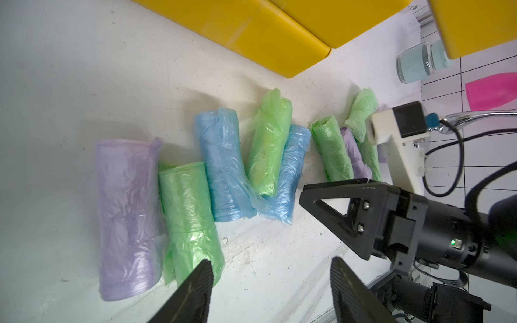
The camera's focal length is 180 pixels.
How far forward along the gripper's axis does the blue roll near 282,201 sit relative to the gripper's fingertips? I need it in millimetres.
~97 millimetres
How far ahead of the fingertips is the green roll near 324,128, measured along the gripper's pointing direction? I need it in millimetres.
~191 millimetres
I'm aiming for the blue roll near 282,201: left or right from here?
right
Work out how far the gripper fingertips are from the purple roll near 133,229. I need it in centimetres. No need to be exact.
~10 centimetres
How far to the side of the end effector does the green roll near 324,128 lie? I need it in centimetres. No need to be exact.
8 centimetres to the right
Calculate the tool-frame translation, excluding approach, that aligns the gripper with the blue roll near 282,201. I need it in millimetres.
18 millimetres to the right, 38 millimetres down
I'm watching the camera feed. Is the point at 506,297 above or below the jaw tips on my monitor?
below
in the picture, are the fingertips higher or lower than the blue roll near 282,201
lower
